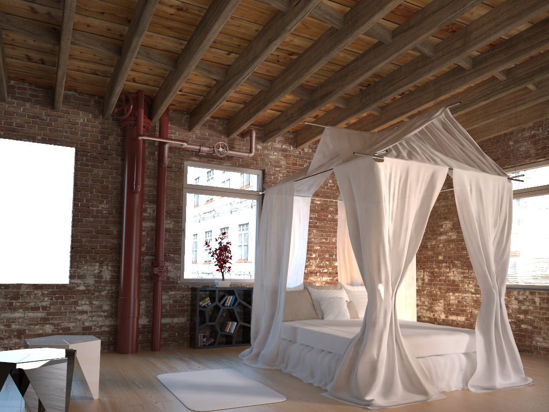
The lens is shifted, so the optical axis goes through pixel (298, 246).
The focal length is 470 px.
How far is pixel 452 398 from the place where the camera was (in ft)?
13.6

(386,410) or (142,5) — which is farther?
(142,5)

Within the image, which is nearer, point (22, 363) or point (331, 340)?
point (22, 363)

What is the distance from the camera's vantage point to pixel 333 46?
183 inches

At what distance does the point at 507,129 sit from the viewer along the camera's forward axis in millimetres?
6944

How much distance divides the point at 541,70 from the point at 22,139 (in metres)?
6.23

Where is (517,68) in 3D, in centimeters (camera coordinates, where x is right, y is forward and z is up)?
(254, 551, 207)

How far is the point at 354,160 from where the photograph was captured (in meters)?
4.29

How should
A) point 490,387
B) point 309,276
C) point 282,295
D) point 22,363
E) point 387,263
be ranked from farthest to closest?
point 309,276
point 282,295
point 490,387
point 387,263
point 22,363

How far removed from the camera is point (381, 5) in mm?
3996

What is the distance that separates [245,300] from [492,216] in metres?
3.76

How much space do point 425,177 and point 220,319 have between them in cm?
391

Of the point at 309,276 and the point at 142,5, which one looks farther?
the point at 309,276

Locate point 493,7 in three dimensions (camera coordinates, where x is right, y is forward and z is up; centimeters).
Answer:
(181, 439, 223)

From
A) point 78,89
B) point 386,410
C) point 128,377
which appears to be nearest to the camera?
point 386,410

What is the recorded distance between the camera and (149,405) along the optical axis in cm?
378

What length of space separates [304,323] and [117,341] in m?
2.52

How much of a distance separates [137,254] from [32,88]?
95.7 inches

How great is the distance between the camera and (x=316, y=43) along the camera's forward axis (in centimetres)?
492

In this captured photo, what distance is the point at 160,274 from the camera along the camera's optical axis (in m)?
6.34

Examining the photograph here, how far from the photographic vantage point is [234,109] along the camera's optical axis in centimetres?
679

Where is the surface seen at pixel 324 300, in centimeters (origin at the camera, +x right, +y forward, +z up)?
(33, 594, -67)

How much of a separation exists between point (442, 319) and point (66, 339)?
19.5 ft
